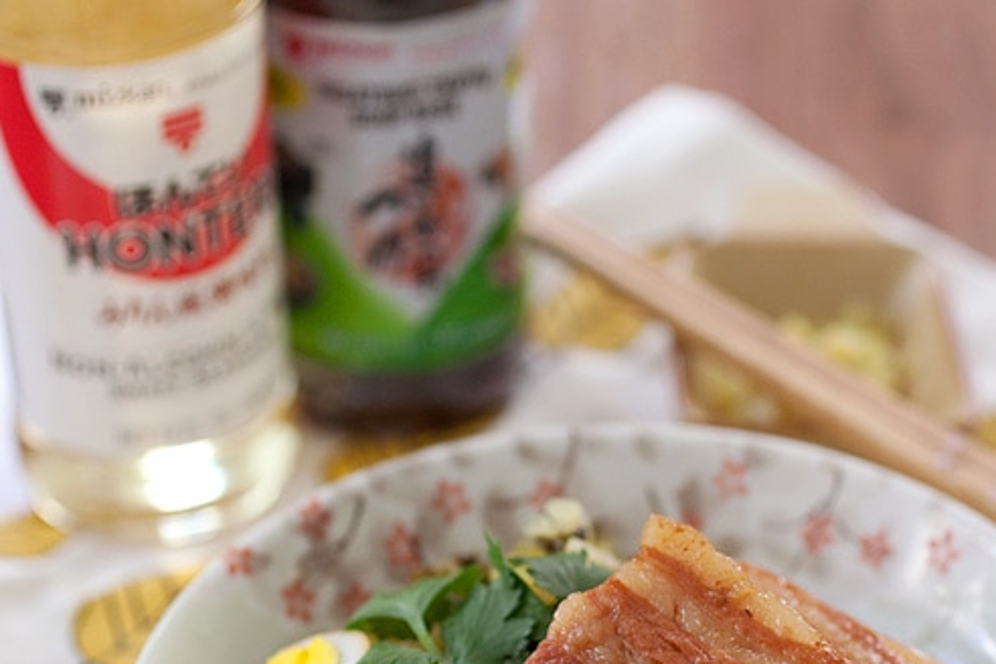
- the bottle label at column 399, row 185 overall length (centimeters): 7.9
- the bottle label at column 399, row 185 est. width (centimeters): 5.3
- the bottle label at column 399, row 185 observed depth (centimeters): 60.7
